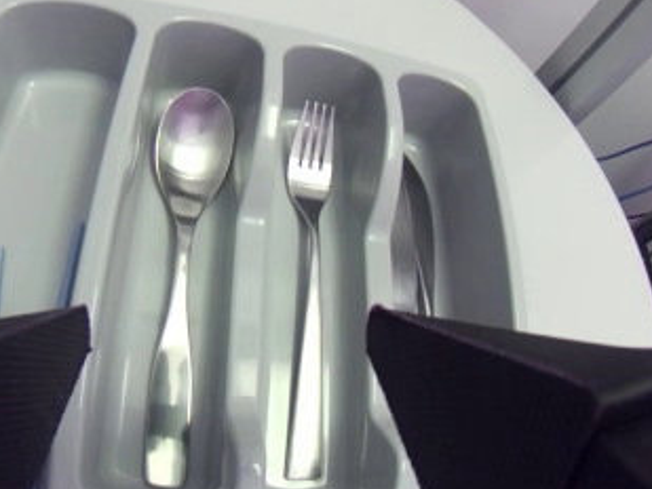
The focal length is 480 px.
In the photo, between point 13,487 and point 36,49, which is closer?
point 13,487

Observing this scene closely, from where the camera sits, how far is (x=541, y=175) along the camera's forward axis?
1.176 ft

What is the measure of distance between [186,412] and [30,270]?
3.89 inches

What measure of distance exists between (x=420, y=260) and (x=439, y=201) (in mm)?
44

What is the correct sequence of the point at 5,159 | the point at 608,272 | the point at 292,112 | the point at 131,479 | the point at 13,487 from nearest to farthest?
the point at 13,487
the point at 131,479
the point at 5,159
the point at 292,112
the point at 608,272

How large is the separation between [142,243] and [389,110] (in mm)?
141

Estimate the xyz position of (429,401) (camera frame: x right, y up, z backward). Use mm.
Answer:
(20, -29, -84)

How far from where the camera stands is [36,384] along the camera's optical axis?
7.2 cm

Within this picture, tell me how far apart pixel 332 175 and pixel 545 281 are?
17.3 centimetres

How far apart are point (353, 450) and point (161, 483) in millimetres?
86

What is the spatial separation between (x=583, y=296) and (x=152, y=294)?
0.982 ft

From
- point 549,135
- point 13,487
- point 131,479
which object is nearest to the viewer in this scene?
point 13,487

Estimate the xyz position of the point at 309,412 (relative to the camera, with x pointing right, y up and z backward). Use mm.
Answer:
(-6, -80, -219)

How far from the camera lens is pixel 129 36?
0.208m

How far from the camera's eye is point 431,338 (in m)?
0.083

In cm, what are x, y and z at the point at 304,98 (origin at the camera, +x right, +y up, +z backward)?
(-1.1, 8.3, -26.3)

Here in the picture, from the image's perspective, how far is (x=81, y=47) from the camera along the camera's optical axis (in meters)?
0.219

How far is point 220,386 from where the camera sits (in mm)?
193

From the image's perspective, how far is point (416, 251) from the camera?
10.87 inches

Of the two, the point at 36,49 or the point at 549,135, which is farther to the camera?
the point at 549,135

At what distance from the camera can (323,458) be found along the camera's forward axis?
21.3cm

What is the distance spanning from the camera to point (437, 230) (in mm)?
287
